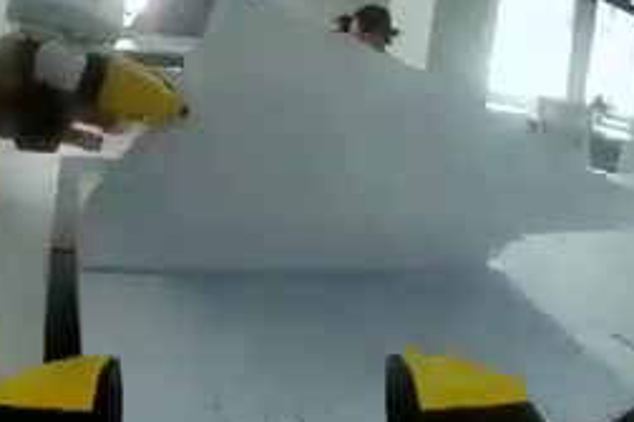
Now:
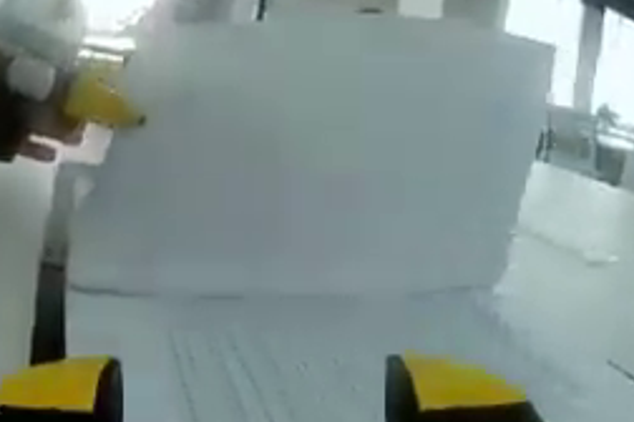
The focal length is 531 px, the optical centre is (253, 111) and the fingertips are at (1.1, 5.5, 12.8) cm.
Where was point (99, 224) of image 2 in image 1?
[110, 214]
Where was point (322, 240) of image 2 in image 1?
[327, 217]
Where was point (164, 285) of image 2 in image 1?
[177, 264]
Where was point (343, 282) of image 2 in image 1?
[350, 259]
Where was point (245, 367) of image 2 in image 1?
[255, 336]
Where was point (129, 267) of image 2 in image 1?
[142, 250]
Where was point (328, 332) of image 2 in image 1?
[336, 303]
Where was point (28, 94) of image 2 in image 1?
[56, 85]
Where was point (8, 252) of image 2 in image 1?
[13, 251]
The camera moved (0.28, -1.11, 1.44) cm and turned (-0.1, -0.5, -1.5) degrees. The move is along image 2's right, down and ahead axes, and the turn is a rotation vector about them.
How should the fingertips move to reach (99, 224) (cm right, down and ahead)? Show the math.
In image 1: (110, 214)
Lens distortion: too large to triangulate
Estimated depth ≈ 28.9 cm
Right of the camera ≈ -8.8 cm
Down from the camera ≈ 6.5 cm
From the fingertips = (right, down, depth) - fingertips = (-8.8, 6.5, 28.9) - (1.1, 5.5, 12.8) = (-9.9, 1.0, 16.1) cm
Between the fingers? no
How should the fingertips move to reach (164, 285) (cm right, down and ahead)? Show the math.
In image 1: (177, 264)
Lens distortion: too large to triangulate
Estimated depth ≈ 29.0 cm
Right of the camera ≈ -5.1 cm
Down from the camera ≈ 10.0 cm
From the fingertips = (right, down, depth) - fingertips = (-5.1, 10.0, 29.0) - (1.1, 5.5, 12.8) = (-6.2, 4.5, 16.2) cm
Between the fingers? no
